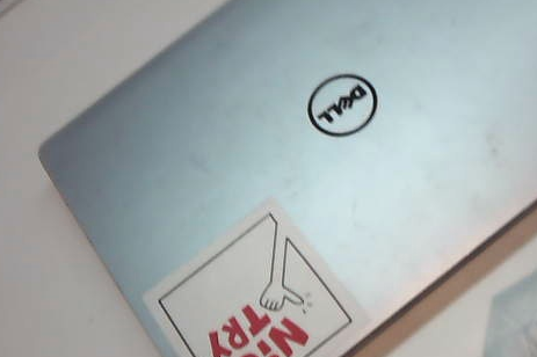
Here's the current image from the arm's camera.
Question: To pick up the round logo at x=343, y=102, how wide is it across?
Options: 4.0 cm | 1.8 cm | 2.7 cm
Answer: 4.0 cm

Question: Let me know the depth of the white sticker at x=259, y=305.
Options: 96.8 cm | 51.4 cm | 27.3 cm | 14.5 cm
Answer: 27.3 cm

